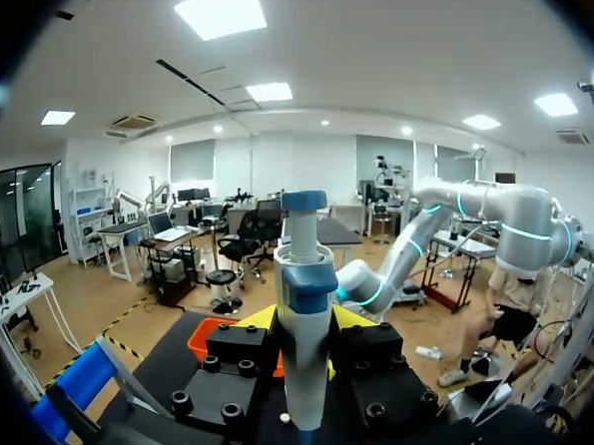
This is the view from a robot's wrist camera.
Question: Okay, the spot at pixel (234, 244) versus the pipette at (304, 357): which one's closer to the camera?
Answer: The pipette at (304, 357).

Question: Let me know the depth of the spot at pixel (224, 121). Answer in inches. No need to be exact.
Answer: 145 in.

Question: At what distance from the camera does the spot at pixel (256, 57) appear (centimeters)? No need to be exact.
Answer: 170 cm.

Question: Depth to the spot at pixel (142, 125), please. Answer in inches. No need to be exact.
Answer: 118 in.

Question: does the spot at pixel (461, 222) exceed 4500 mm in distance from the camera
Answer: No.

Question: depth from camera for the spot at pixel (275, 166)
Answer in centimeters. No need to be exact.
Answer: 505 cm.

